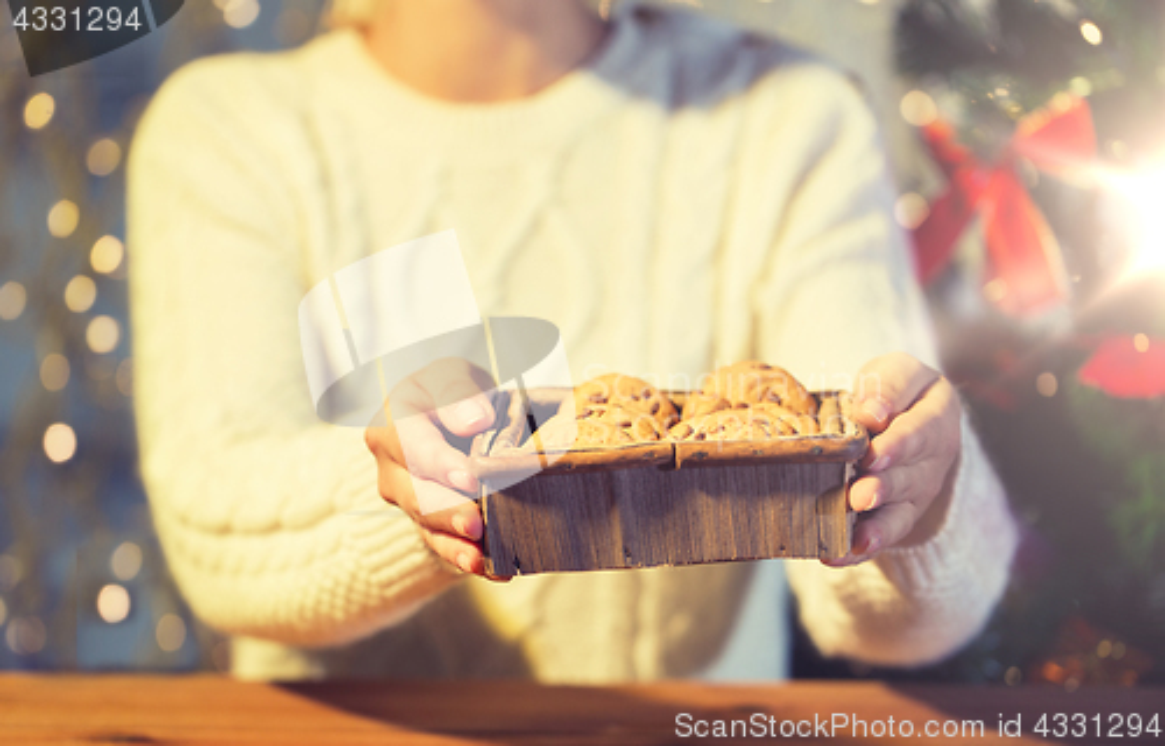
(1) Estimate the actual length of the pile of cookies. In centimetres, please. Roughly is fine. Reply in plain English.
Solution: Lengthwise, the pile of cookies comes in at around 17 centimetres.
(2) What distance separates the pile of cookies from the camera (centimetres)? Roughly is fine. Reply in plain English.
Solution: The pile of cookies sits 63 centimetres from the camera.
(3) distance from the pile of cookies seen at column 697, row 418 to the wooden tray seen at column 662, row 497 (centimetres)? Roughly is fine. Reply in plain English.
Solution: The wooden tray seen at column 662, row 497 lies at a distance from the pile of cookies seen at column 697, row 418 of about 6 centimetres.
